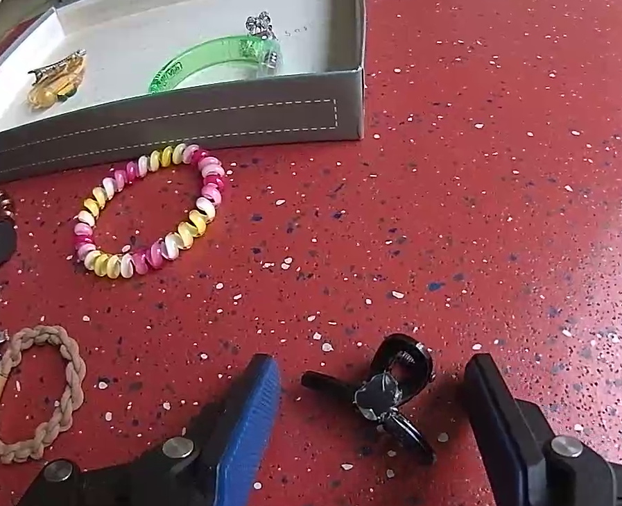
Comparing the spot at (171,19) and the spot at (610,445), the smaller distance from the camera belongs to the spot at (610,445).
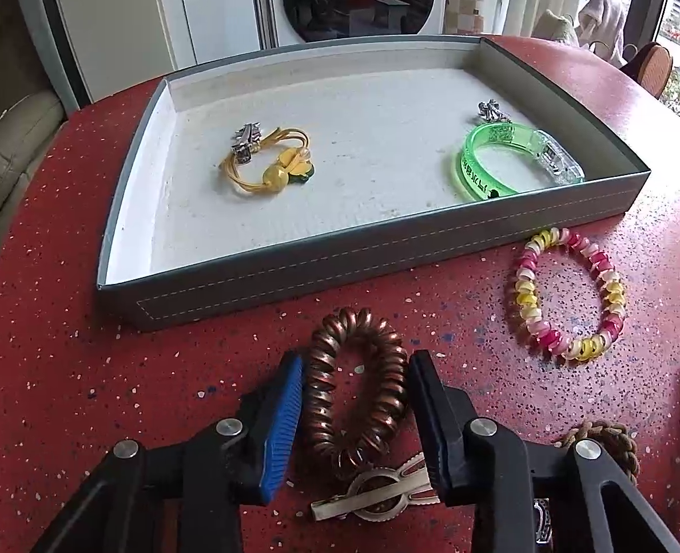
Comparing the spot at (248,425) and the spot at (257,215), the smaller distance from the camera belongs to the spot at (248,425).
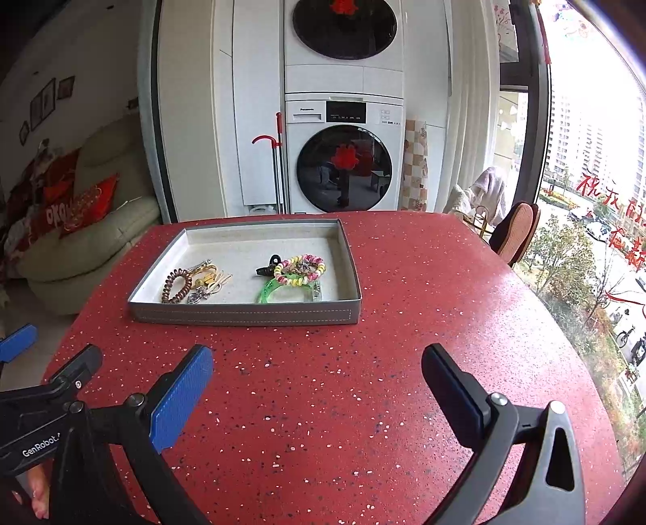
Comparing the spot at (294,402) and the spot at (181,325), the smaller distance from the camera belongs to the spot at (294,402).
